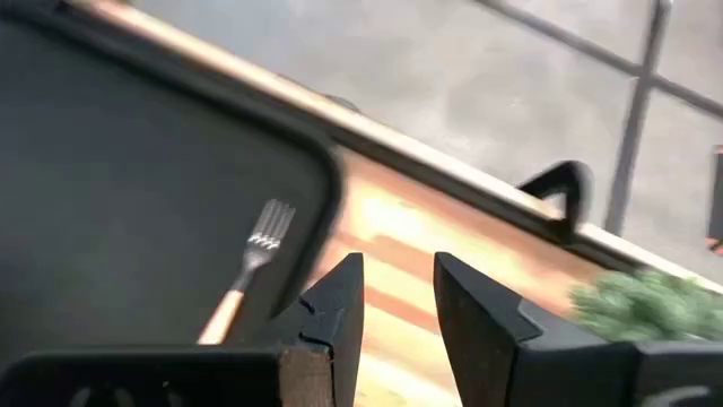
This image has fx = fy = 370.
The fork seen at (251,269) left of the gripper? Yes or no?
Yes.
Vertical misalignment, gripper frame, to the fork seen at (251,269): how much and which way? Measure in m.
Down: 0.127 m.
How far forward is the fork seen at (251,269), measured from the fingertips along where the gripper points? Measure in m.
0.212 m.
